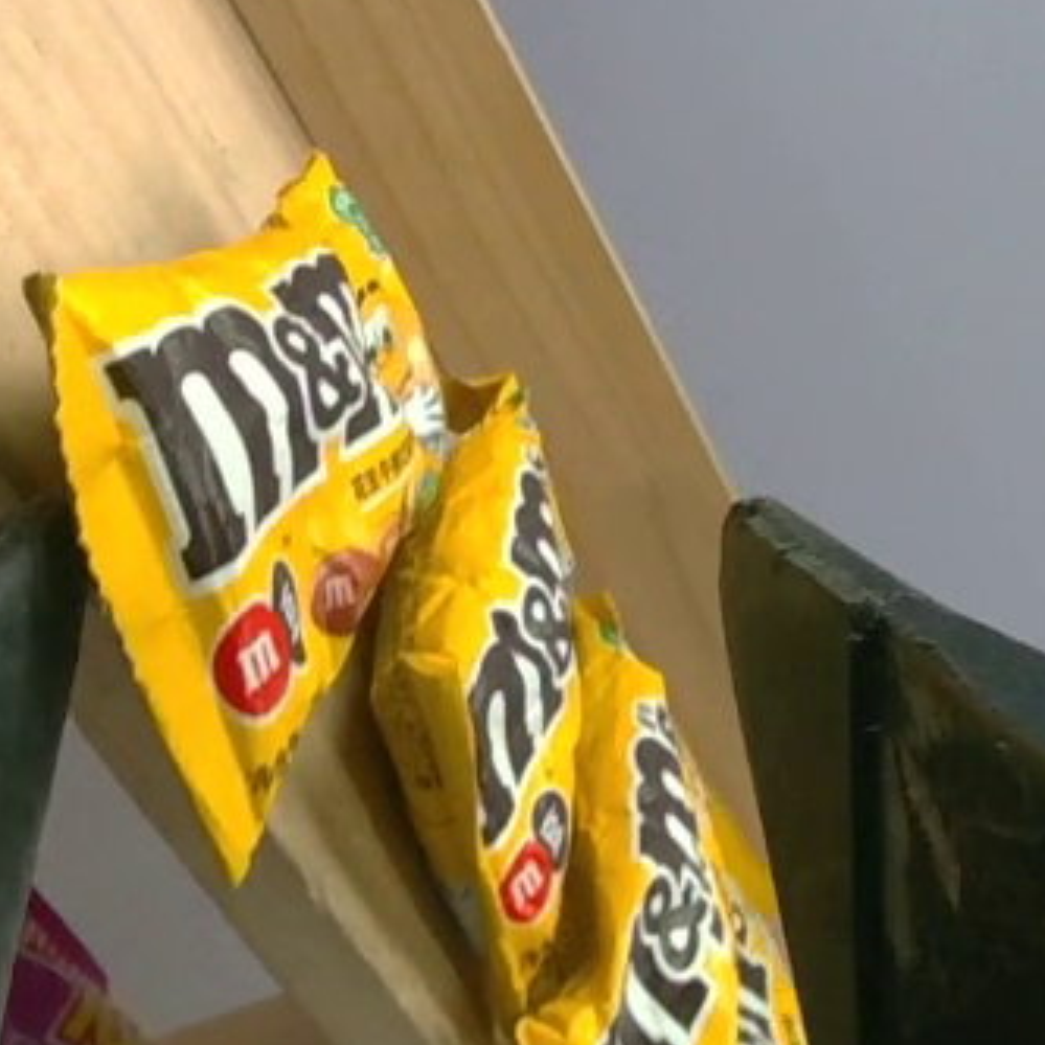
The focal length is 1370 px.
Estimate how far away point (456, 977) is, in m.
0.199
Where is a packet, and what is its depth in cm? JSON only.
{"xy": [475, 597], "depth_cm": 20.3}
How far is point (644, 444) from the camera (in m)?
0.346
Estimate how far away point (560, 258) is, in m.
0.328
